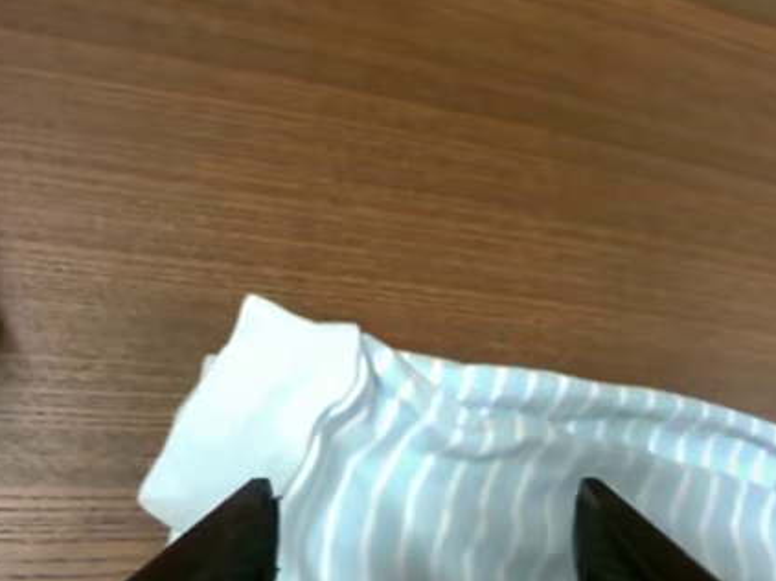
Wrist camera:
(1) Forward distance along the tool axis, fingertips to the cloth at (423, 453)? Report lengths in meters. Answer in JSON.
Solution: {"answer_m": 0.07}
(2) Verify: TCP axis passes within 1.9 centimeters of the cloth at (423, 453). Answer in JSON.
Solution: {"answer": false}
